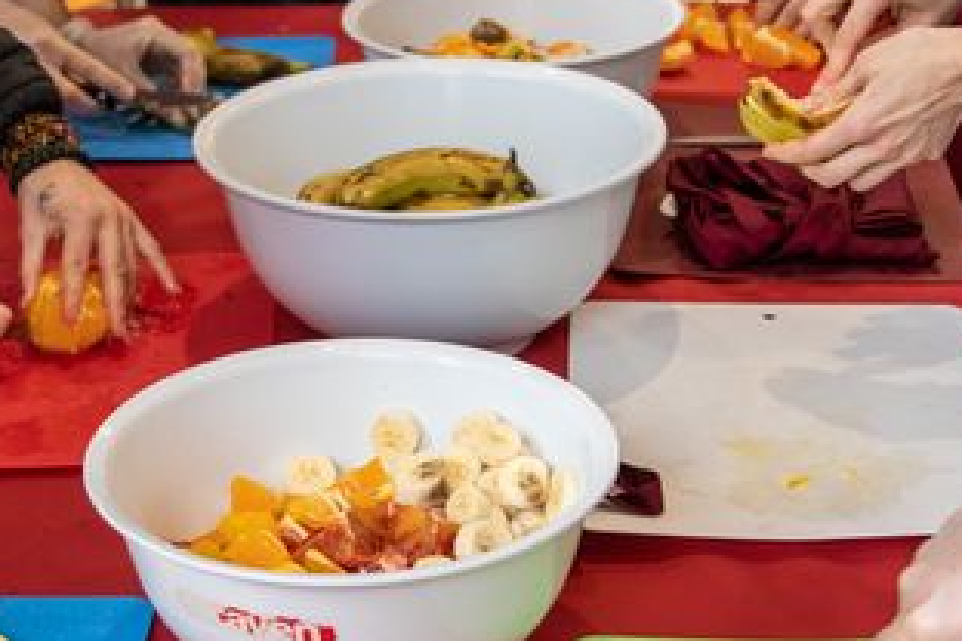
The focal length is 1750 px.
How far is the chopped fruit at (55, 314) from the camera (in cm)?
147.2
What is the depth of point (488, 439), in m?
1.154
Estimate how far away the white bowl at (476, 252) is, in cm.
140.0
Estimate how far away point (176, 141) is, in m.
1.894
